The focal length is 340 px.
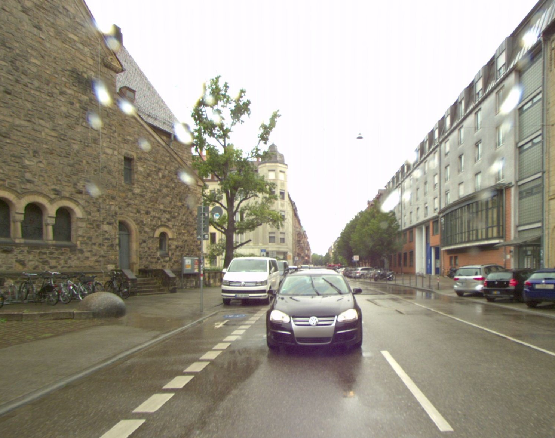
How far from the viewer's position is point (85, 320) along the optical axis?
32.0 feet

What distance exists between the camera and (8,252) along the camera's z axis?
13298mm

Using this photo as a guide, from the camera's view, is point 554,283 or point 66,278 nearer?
point 554,283

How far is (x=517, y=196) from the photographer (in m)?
23.1

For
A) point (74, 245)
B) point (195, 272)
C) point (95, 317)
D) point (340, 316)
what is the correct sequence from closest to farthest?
point (340, 316), point (95, 317), point (74, 245), point (195, 272)

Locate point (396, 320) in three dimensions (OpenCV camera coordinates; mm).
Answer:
(3713, 3092, 9728)

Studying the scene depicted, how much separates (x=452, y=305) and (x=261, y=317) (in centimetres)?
834

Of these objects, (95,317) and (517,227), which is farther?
(517,227)

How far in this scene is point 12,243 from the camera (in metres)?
13.6

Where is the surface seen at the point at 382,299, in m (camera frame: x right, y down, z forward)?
(5.26, 3.97, 15.85)

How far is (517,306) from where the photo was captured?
40.3 feet

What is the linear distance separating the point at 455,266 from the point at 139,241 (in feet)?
96.6

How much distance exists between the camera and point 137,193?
19.4 meters

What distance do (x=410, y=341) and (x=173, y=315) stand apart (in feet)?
25.2

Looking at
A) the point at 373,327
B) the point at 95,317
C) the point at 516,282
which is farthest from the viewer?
the point at 516,282

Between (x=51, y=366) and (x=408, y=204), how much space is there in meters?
53.5

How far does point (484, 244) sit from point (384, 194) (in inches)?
1960

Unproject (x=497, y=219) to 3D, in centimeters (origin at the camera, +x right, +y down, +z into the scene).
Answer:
(1772, 4, 2565)

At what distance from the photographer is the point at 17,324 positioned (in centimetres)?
919

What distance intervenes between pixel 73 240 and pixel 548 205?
83.8 ft

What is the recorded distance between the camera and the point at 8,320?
30.0 feet

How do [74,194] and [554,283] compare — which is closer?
[554,283]

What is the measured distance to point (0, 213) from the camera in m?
13.7
